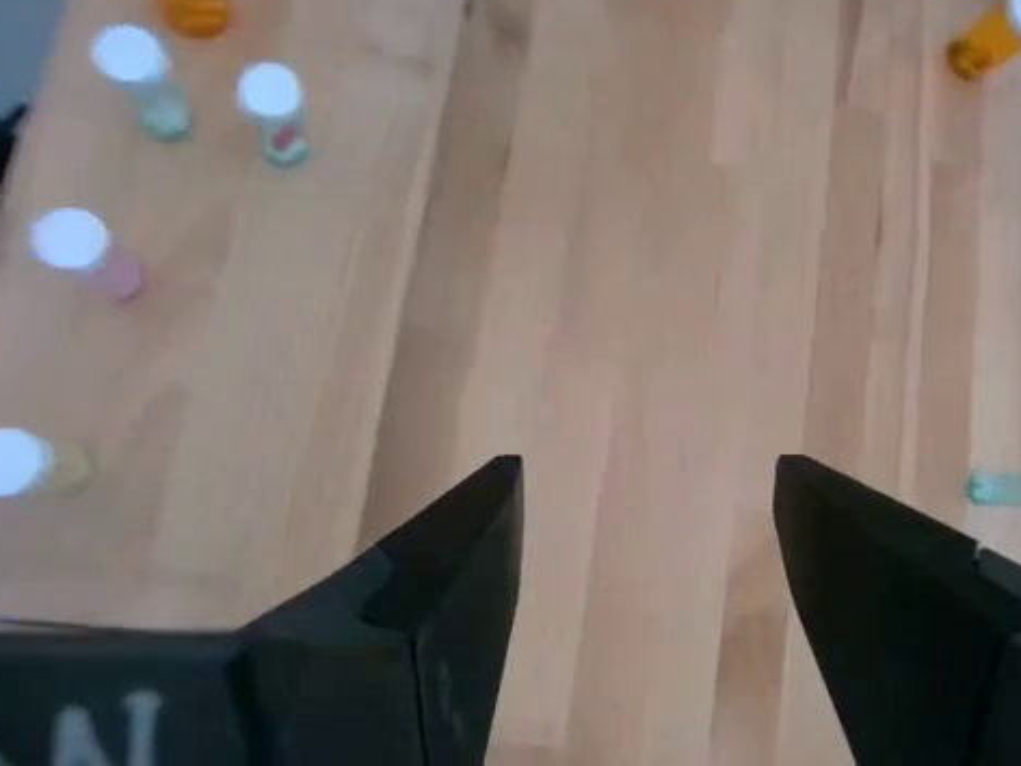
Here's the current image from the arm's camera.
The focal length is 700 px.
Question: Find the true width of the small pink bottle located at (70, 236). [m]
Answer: 0.022 m

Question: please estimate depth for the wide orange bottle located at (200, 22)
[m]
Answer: 0.364 m

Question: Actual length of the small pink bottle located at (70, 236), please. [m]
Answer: 0.057 m

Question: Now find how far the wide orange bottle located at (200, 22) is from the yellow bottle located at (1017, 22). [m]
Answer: 0.568 m

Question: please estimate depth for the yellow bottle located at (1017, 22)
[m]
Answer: 0.531 m

